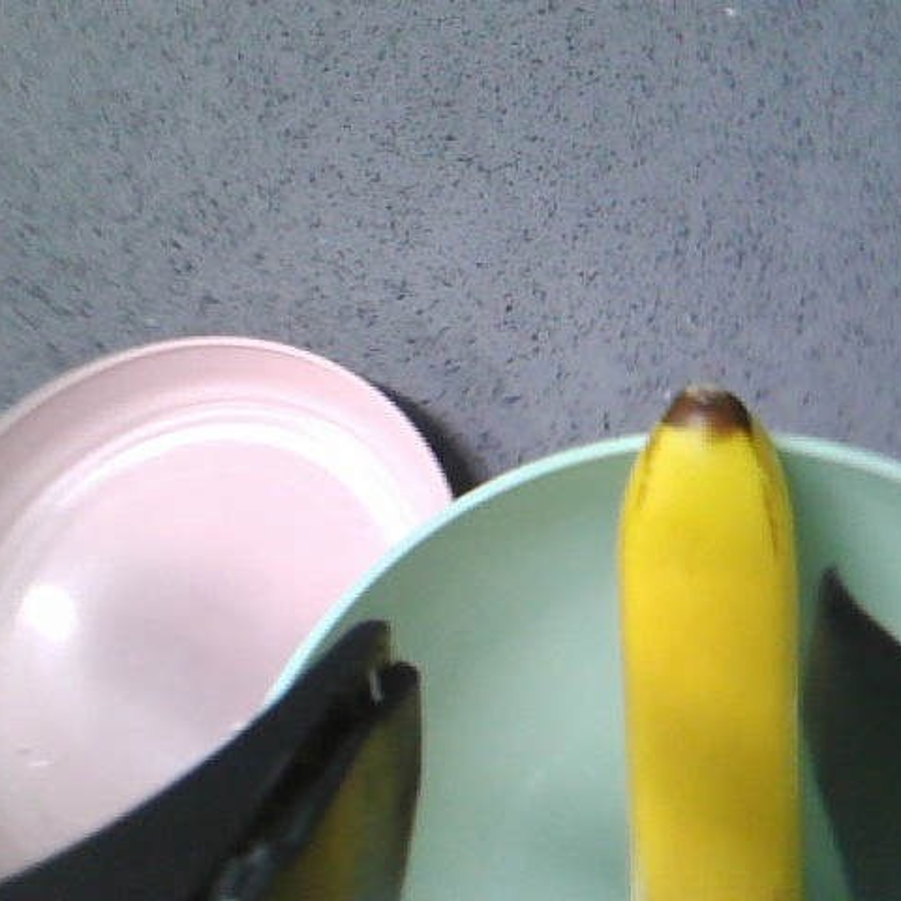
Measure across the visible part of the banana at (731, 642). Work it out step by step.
True size ~ 3.6 cm
Edges: (624, 644), (797, 642)
Apparent size = sqrt((797 - 624)**2 + (644 - 642)**2) = 173 px
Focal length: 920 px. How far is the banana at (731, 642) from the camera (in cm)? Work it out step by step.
Distance from the camera = focal length * true size / apparent size = 920 * 3.6 / 173 = 19.1 cm
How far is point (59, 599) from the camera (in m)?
0.31
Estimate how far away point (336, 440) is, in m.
0.31
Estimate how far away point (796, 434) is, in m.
0.30
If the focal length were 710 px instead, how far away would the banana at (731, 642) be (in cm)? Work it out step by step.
Distance from the camera = focal length * true size / apparent size = 710 * 3.6 / 173 = 14.8 cm
